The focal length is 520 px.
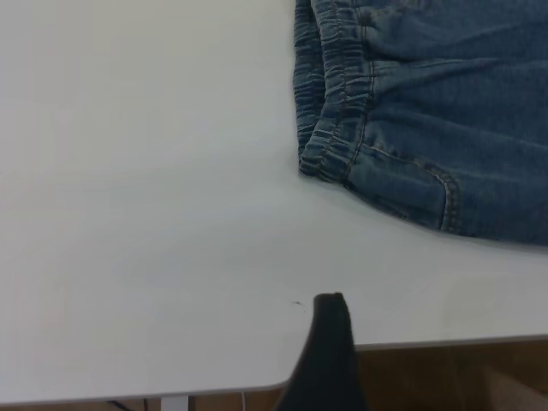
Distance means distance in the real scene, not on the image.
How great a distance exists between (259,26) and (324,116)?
0.175 metres

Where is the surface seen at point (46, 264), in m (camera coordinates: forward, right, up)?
(0.424, -0.187, -0.042)

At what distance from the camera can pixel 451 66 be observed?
18.26 inches

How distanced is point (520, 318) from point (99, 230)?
0.334 metres

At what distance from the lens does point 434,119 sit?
17.24 inches

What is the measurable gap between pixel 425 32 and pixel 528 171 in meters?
0.159

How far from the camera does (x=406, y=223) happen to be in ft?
1.404

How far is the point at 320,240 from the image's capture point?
1.394 feet

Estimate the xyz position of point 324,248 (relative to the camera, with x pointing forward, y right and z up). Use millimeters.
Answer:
(421, 36, -30)

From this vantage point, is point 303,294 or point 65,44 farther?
point 65,44

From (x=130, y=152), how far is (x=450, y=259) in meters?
0.293

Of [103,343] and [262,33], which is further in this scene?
[262,33]

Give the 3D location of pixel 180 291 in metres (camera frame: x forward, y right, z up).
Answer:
(0.406, -0.077, -0.062)

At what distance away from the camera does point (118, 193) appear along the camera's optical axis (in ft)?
1.500

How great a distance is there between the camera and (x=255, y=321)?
39.1 cm

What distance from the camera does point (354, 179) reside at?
42.2 centimetres

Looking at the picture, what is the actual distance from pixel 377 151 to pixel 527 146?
12.5 centimetres

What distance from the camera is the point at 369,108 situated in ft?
1.452

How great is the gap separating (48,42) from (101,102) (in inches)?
4.35

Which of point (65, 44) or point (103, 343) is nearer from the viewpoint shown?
point (103, 343)

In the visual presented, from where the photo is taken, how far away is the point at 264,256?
1.376ft
